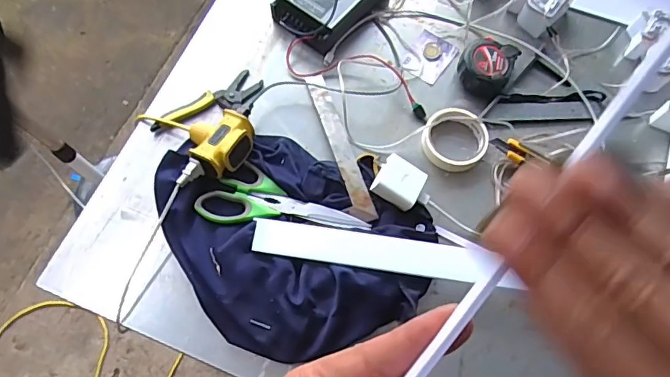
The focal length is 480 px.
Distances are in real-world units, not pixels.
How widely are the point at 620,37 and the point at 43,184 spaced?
5.045 feet

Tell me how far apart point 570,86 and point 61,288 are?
0.787m

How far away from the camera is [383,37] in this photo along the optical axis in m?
0.777

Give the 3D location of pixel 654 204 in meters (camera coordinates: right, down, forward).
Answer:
(0.112, 0.006, 0.167)

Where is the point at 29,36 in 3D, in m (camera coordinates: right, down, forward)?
(-1.081, -0.538, 1.685)

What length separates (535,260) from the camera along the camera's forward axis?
0.168m

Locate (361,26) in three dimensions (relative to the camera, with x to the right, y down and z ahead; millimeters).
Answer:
(43, -267, 782)

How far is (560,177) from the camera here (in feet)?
0.562

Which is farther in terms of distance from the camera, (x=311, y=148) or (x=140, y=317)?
(x=311, y=148)

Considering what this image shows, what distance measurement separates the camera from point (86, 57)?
5.557 feet

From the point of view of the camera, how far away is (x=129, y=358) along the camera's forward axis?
130.6cm

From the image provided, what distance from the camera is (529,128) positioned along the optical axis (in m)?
0.718

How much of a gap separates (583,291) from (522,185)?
4.2cm

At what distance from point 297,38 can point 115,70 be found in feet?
3.912

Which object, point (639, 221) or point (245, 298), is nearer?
point (639, 221)

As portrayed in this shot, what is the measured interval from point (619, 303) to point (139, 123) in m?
0.674

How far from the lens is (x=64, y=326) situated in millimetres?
1349

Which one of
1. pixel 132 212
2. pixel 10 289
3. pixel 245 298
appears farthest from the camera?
pixel 10 289

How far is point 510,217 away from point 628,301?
4.5 centimetres

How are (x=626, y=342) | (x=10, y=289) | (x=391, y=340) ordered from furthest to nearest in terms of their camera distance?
(x=10, y=289)
(x=391, y=340)
(x=626, y=342)

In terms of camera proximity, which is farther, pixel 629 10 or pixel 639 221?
pixel 629 10

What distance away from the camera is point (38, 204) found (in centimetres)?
145.4

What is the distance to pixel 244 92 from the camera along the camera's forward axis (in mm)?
720
